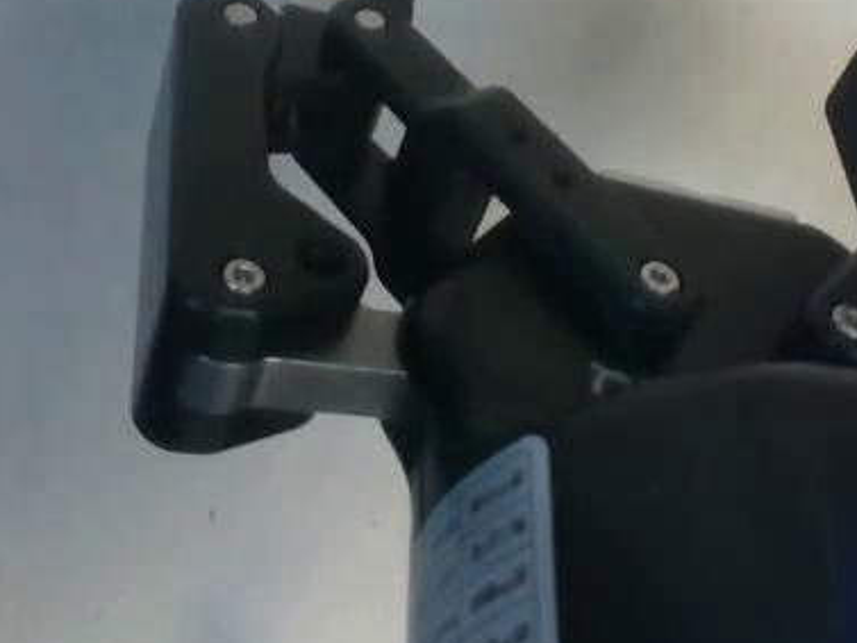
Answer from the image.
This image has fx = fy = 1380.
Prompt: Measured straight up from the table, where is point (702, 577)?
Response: About 204 millimeters

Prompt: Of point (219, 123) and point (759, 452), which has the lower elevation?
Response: Point (219, 123)

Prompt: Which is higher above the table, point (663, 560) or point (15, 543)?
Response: Point (663, 560)

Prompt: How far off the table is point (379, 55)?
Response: About 122 millimeters

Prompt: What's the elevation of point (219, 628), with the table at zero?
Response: About 0 millimeters

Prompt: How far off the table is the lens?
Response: About 268 millimeters

